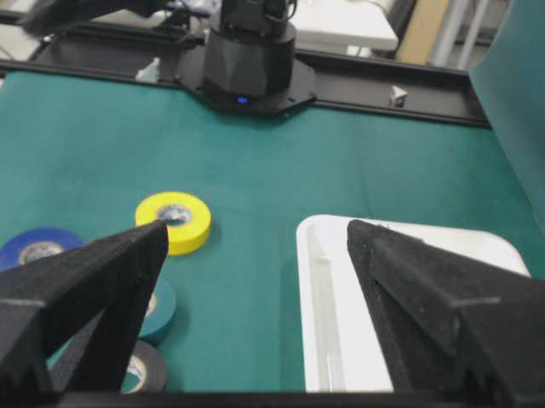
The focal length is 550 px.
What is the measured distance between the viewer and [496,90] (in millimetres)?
805

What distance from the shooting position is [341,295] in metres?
0.52

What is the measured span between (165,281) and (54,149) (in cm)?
25.4

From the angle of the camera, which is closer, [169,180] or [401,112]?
[169,180]

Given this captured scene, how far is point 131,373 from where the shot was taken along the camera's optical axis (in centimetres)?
41.7

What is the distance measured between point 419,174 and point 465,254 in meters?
0.17

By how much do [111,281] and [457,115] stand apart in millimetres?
802

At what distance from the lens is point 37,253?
0.49 metres

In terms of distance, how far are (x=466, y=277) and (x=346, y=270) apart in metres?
0.45

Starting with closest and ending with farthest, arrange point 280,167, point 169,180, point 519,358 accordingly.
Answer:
point 519,358 < point 169,180 < point 280,167

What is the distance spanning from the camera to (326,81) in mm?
864

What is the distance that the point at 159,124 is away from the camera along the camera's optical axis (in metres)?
0.70

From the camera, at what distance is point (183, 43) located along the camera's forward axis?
2.932 feet

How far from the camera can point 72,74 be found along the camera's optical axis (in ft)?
2.50

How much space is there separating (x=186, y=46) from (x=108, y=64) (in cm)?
13.8

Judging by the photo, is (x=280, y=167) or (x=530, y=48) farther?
(x=530, y=48)

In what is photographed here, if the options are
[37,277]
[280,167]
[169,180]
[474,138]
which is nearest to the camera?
[37,277]

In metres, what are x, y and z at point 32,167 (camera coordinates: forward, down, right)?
(0.596, -0.048, -0.257)

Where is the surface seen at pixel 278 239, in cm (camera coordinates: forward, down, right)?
(56.2, 2.8, 0.7)

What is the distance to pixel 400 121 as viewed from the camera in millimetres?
801

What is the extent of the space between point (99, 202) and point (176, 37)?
42.7 cm

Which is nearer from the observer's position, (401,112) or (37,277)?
(37,277)

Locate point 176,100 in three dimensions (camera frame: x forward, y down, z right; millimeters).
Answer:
(753, -152, -129)
